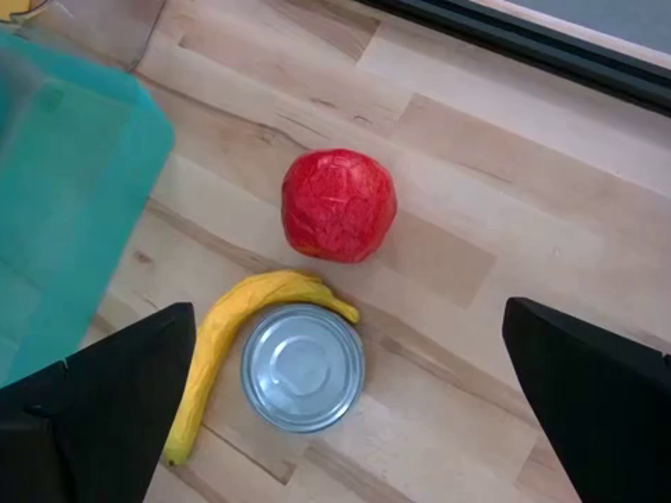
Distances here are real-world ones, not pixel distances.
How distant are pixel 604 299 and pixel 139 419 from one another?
31.4 centimetres

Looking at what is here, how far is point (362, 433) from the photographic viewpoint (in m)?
0.323

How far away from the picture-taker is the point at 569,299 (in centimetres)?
31.3

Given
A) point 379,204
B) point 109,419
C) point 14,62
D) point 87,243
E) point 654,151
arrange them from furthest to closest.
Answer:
point 14,62 > point 87,243 > point 654,151 > point 379,204 > point 109,419

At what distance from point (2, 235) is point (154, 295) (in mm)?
176

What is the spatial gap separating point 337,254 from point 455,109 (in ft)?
0.503

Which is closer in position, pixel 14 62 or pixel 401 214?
pixel 401 214

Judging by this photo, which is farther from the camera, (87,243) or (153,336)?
(87,243)

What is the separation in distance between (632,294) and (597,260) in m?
0.030

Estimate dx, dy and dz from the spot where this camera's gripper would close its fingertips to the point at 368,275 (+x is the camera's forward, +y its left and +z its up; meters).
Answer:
(0.232, -0.018, 0.000)

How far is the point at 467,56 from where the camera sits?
0.355 meters

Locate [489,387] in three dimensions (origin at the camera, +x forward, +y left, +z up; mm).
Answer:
(313, -104, -93)

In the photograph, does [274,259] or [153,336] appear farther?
[274,259]

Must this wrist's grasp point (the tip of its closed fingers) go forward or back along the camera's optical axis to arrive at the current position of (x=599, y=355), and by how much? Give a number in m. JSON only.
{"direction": "back", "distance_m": 0.030}

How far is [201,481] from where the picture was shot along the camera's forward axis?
1.110 feet

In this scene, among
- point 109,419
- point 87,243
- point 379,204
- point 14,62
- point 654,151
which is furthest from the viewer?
point 14,62

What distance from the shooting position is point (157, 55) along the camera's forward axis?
0.412 metres

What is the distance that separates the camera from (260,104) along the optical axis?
38.3 centimetres

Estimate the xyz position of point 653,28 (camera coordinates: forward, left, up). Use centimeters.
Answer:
(35.1, -23.9, 16.8)

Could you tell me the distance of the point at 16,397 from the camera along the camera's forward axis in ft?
0.199

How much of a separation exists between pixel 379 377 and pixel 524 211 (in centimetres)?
15.7

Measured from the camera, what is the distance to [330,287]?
34.4cm

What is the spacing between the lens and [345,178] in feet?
0.915

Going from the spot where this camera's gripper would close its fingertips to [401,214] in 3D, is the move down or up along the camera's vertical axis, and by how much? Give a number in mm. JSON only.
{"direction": "up", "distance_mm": 46}

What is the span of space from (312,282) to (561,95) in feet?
0.742

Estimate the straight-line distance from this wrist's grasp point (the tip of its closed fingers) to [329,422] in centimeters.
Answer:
20.9

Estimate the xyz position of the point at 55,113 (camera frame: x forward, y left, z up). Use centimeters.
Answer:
(42.3, 26.9, 13.2)
